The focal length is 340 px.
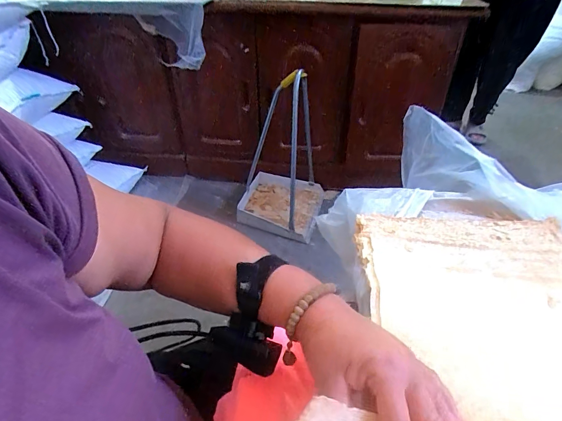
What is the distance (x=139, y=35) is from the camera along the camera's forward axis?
99.4 cm

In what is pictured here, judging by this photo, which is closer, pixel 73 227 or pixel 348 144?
pixel 73 227

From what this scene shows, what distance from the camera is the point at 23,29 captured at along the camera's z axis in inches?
36.52

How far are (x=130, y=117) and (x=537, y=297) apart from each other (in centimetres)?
127.7

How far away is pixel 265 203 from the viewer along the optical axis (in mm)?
1326

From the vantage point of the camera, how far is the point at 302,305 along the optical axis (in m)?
0.305

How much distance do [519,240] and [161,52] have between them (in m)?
0.987

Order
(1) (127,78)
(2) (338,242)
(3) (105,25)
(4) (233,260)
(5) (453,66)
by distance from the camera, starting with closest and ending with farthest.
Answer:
(4) (233,260), (2) (338,242), (3) (105,25), (1) (127,78), (5) (453,66)

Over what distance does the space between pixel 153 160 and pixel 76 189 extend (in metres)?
1.186

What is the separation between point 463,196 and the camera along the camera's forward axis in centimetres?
57.3

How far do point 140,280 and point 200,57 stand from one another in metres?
0.806

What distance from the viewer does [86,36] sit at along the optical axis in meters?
1.002

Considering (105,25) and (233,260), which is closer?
(233,260)

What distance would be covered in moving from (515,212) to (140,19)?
102.0cm

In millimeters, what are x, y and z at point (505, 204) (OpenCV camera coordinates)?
(353, -10, 539)

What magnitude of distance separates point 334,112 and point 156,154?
73.4 cm

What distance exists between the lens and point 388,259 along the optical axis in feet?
1.451

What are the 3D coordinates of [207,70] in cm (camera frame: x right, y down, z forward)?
(-25.2, -48.4, 118.1)

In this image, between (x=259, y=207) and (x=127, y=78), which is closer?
(x=127, y=78)

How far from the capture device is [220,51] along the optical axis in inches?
43.53

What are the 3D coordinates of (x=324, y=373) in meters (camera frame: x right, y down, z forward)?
(0.036, 0.133, 0.280)

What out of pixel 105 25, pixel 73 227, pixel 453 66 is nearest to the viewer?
pixel 73 227

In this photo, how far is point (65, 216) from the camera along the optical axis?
0.234 metres
